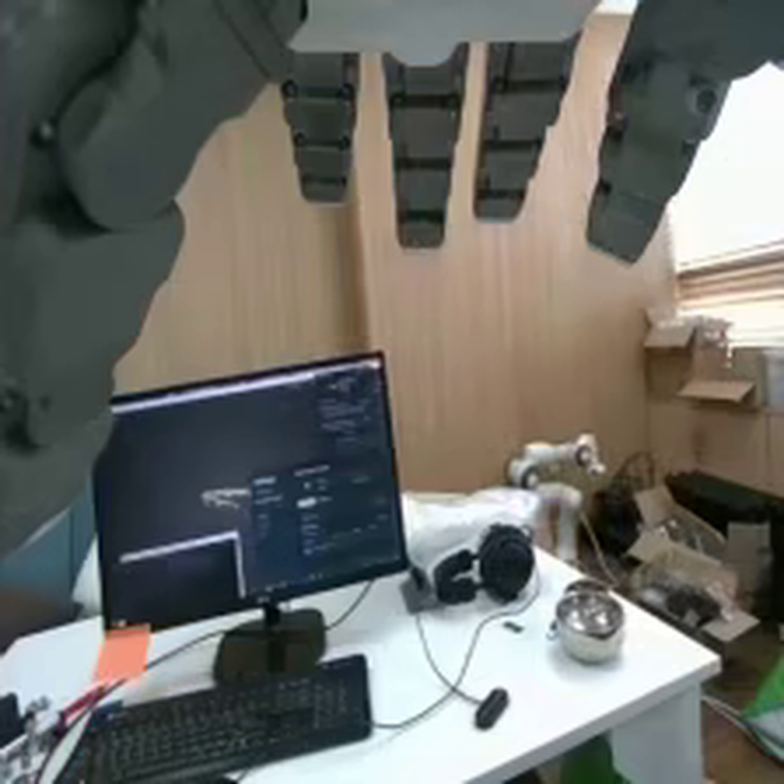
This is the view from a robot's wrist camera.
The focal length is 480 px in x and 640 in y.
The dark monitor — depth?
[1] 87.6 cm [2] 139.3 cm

[1]

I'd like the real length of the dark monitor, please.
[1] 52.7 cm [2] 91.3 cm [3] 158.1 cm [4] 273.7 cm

[1]

